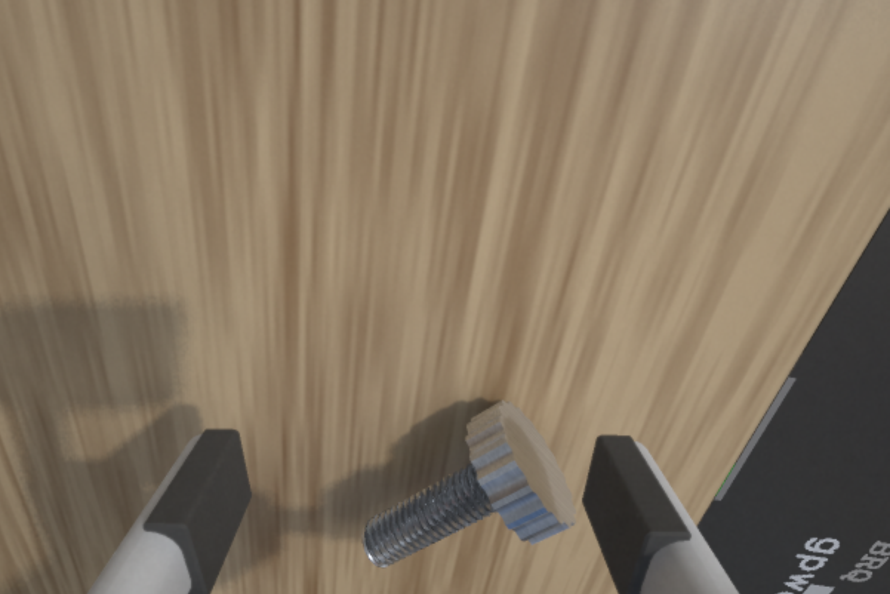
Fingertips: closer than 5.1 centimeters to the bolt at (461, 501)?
Yep
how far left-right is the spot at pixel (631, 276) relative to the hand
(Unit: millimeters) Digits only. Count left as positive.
-60
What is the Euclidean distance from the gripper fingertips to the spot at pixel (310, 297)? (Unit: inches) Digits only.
2.3
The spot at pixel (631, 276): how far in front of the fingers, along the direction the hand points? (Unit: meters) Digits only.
0.038
